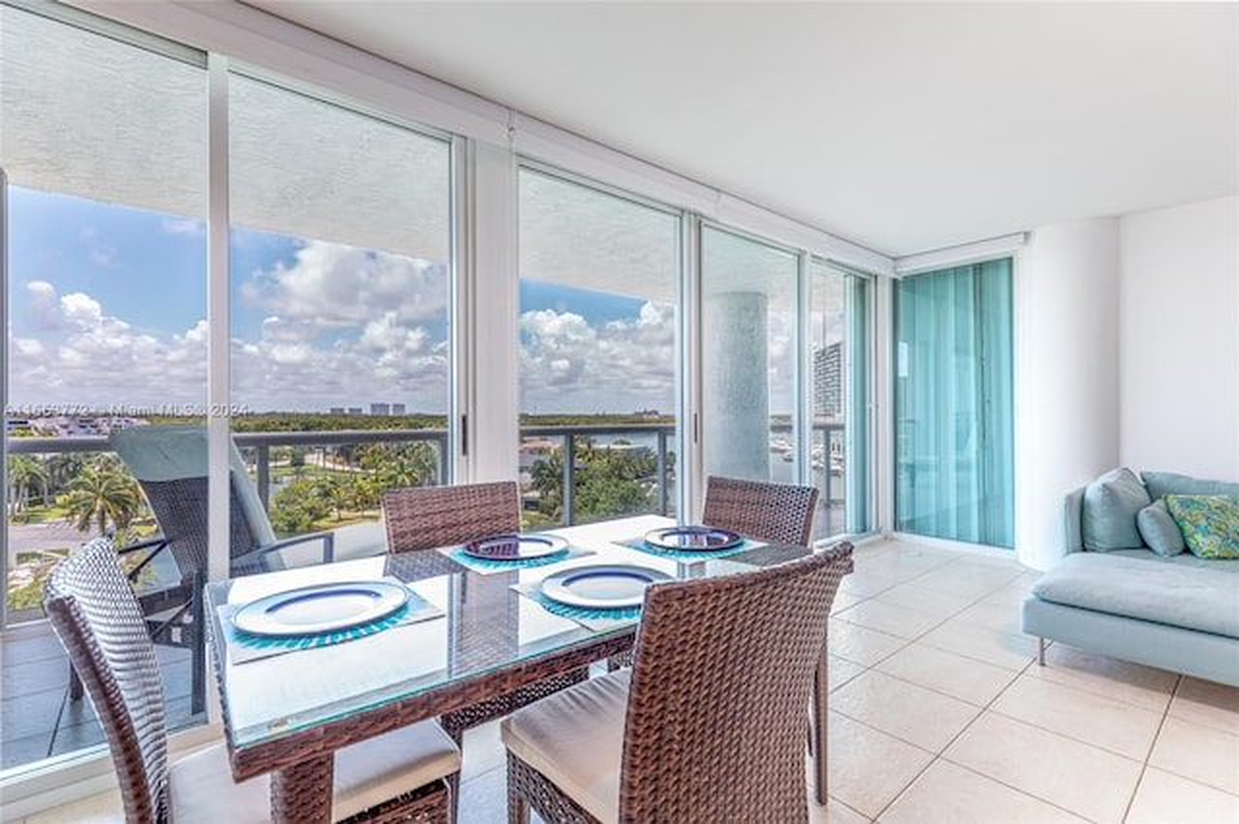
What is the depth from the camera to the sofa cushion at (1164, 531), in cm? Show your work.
Opposite edges: (1150, 503), (1176, 556)
Actual size parallel to the image plane ≈ 29.8 cm
Size in pixels = √((1176 − 1150)² + (556 − 503)²) = 59 px
Focal length ≈ 570 px
Depth = focal length × actual size ÷ size in pixels = 570 × 29.8 ÷ 59 = 287.9 cm
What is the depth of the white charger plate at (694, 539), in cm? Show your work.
Opposite edges: (644, 539), (743, 539)
Actual size parallel to the image plane ≈ 31.1 cm
Size in pixels = 743 − 644 = 99 px
Depth = focal length × actual size ÷ size in pixels = 570 × 31.1 ÷ 99 = 179.1 cm
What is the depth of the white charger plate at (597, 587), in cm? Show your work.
Opposite edges: (543, 578), (672, 578)
Actual size parallel to the image plane ≈ 31.3 cm
Size in pixels = 672 − 543 = 129 px
Depth = focal length × actual size ÷ size in pixels = 570 × 31.3 ÷ 129 = 138.3 cm
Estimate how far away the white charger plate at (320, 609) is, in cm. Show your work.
Opposite edges: (232, 622), (409, 597)
Actual size parallel to the image plane ≈ 37.8 cm
Size in pixels = √((409 − 232)² + (622 − 597)²) = 179 px
Depth = focal length × actual size ÷ size in pixels = 570 × 37.8 ÷ 179 = 120.4 cm
